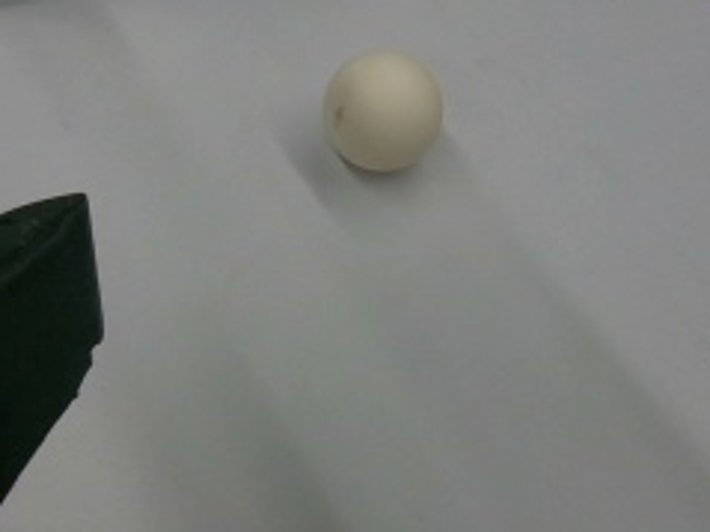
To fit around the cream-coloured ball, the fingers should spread 0.037 metres.
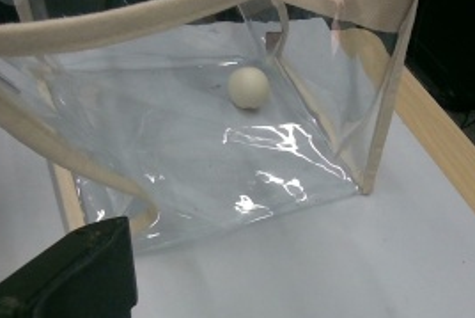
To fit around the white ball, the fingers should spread 0.039 metres.
